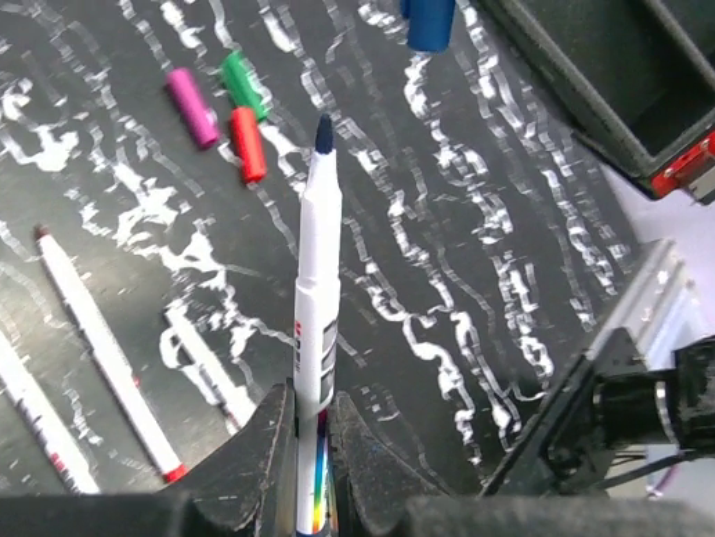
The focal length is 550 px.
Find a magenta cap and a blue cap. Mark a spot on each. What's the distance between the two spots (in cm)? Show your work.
Magenta cap: at (197, 114), depth ≈ 30.0 cm
Blue cap: at (440, 24), depth ≈ 13.2 cm
Offset across the image ≈ 10.8 cm
Depth offset = 30.0 - 13.2 = 16.8 cm
Distance = sqrt(offset across the image^2 + depth offset^2) = sqrt(10.8^2 + 16.8^2) = 20.0 cm
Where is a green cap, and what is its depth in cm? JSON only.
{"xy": [237, 75], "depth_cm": 32.1}
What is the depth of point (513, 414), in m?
0.420
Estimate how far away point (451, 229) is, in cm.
42.2
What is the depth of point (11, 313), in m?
0.236
